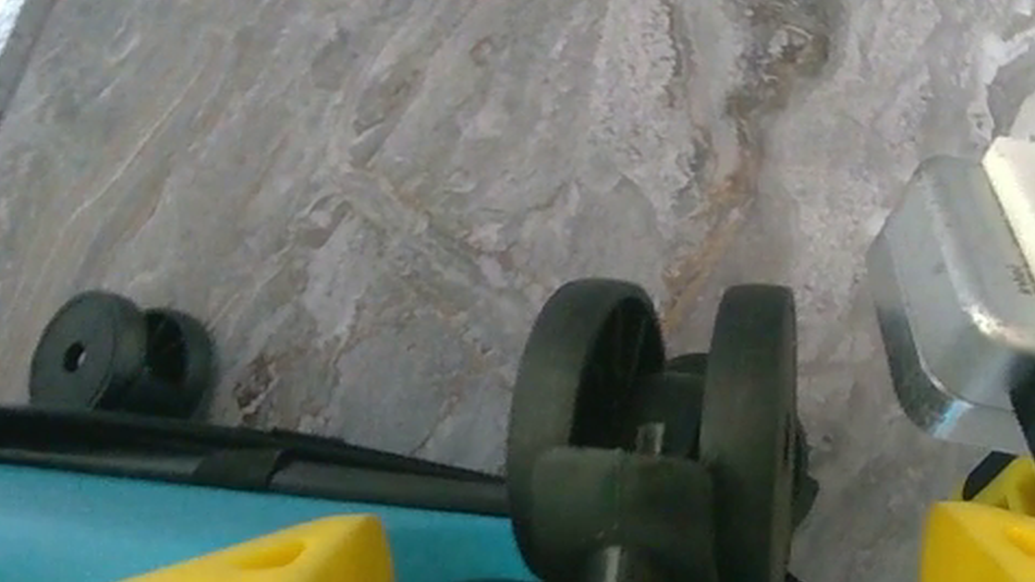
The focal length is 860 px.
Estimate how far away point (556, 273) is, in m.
0.35
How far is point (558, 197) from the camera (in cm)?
35.7
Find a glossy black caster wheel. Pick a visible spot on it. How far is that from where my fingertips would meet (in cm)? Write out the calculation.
Where the fingertips would meet: at (648, 556), depth ≈ 9.3 cm
Glossy black caster wheel: at (110, 354), depth ≈ 35.5 cm
Ahead = object depth - fingertip depth = 35.5 - 9.3 = 26.2 cm
Right of the fingertips ≈ -22.2 cm
Down from the fingertips ≈ 1.5 cm
Distance = √(ahead² + right² + down²) = √(26.2² + (-22.2)² + 1.5²) = 34.4 cm
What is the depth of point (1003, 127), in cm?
32.0
